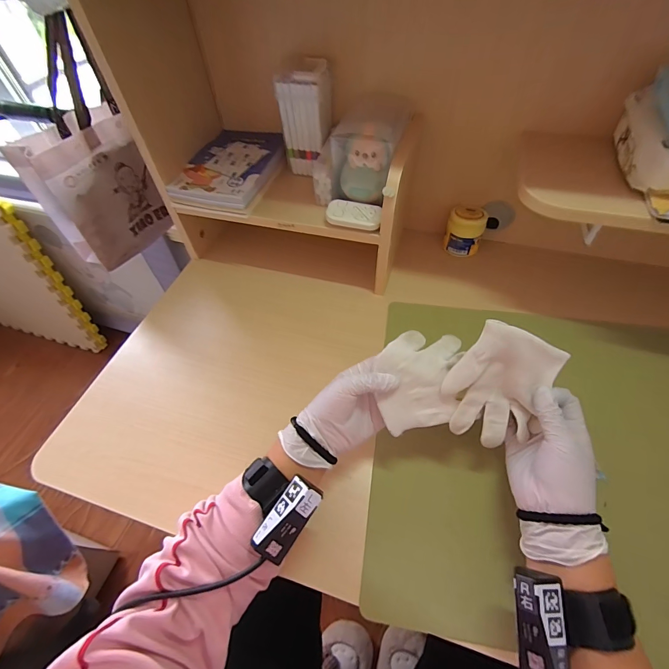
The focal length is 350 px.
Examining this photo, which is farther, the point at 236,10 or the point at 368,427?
the point at 236,10

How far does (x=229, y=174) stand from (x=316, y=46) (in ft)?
0.706

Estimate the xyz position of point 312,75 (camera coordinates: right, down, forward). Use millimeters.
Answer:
(-29, -346, 464)

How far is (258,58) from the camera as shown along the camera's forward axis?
51.8 centimetres

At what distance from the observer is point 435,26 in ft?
1.434

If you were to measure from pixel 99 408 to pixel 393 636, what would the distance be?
80.1 cm

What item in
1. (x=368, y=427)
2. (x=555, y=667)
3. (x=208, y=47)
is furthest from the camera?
(x=208, y=47)

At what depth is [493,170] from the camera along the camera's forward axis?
0.541 metres

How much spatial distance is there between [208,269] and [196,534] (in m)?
0.426

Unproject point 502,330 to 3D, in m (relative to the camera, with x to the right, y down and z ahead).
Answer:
(0.163, -0.004, 0.336)

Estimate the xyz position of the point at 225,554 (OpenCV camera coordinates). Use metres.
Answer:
(-0.095, 0.193, 0.303)

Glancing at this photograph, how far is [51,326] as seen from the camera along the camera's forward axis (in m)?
1.427

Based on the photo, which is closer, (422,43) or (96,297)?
(422,43)

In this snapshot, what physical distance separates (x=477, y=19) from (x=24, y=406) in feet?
5.489

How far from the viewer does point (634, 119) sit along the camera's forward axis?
396 millimetres

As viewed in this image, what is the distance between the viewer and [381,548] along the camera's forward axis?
1.191 feet

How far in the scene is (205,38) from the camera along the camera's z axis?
1.705ft

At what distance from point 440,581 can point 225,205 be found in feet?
1.799

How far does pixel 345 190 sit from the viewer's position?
1.654 ft

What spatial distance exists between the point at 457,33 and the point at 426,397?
45.3 centimetres

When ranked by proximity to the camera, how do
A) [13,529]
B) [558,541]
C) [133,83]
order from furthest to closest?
[13,529] → [133,83] → [558,541]

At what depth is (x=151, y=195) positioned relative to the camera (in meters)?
0.627

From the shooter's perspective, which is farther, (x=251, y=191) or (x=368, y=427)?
(x=251, y=191)
